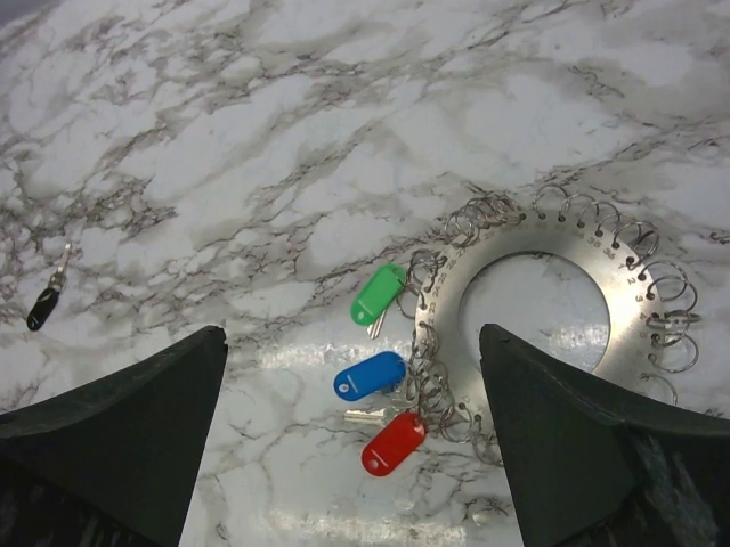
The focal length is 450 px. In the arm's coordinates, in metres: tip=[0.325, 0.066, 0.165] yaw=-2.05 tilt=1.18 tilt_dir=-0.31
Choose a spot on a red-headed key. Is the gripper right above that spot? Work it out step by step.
Red-headed key: at (404, 433)
Spot straight below the gripper: (450, 367)
Offset right in the image ≈ -0.031 m
Offset up in the image ≈ -0.040 m
Image right, in the arm's axes = (cos(yaw), sin(yaw)) = (cos(-2.05), sin(-2.05)) = (-0.461, -0.887)
Image up, in the arm's axes = (-sin(yaw), cos(yaw)) = (0.887, -0.461)
Move = offset right × image right + offset up × image up = -0.031 × (-0.461, -0.887) + (-0.040) × (0.887, -0.461) = (-0.021, 0.046) m
Target = tip + move = (0.325, 0.066) + (-0.021, 0.046) = (0.304, 0.112) m
Length of the move = √((-0.021)² + 0.046²) = 0.051 m
Lined up (within 0.02 m)? 0.051 ≥ 0.02, so no
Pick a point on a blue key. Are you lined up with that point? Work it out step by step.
Blue key: at (379, 373)
Spot straight below the gripper: (450, 367)
Offset right in the image ≈ -0.042 m
Offset up in the image ≈ -0.003 m
Image right, in the arm's axes = (cos(yaw), sin(yaw)) = (cos(-2.05), sin(-2.05)) = (-0.461, -0.887)
Image up, in the arm's axes = (-sin(yaw), cos(yaw)) = (0.887, -0.461)
Move = offset right × image right + offset up × image up = -0.042 × (-0.461, -0.887) + (-0.003) × (0.887, -0.461) = (0.017, 0.039) m
Target = tip + move = (0.325, 0.066) + (0.017, 0.039) = (0.342, 0.105) m
Length of the move = √(0.017² + 0.039²) = 0.043 m
Lined up (within 0.02 m)? 0.043 ≥ 0.02, so no
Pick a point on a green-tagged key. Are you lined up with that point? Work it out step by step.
Green-tagged key: at (386, 284)
Spot straight below the gripper: (450, 367)
Offset right in the image ≈ -0.040 m
Offset up in the image ≈ 0.057 m
Image right, in the arm's axes = (cos(yaw), sin(yaw)) = (cos(-2.05), sin(-2.05)) = (-0.461, -0.887)
Image up, in the arm's axes = (-sin(yaw), cos(yaw)) = (0.887, -0.461)
Move = offset right × image right + offset up × image up = -0.040 × (-0.461, -0.887) + 0.057 × (0.887, -0.461) = (0.069, 0.009) m
Target = tip + move = (0.325, 0.066) + (0.069, 0.009) = (0.394, 0.075) m
Length of the move = √(0.069² + 0.009²) = 0.070 m
Lined up (within 0.02 m)? 0.070 ≥ 0.02, so no
